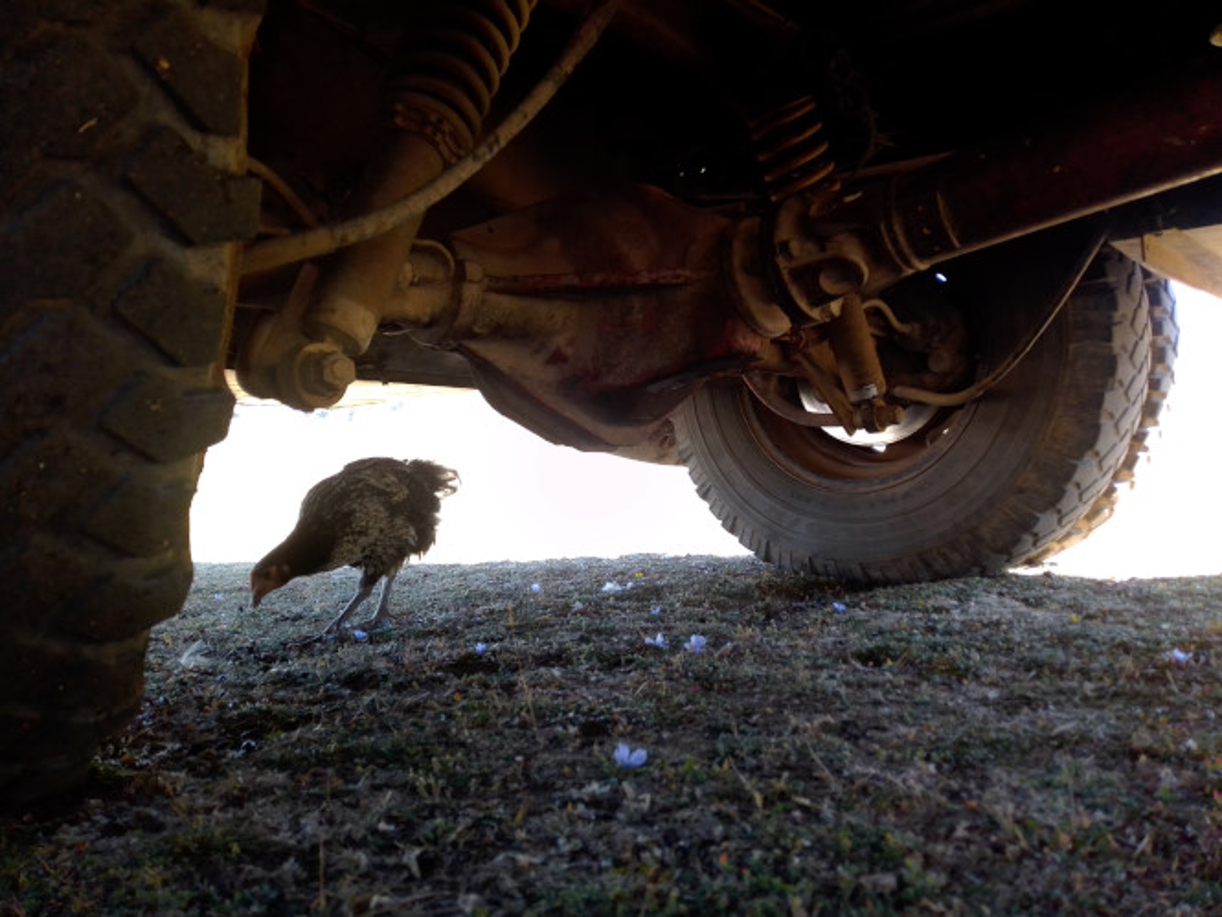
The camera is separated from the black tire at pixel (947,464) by 63.4 in.
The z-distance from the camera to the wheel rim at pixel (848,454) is 73.2 in.
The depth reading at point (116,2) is 33.4 in.
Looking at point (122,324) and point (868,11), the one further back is point (868,11).
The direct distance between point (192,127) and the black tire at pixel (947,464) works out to 46.5 in.
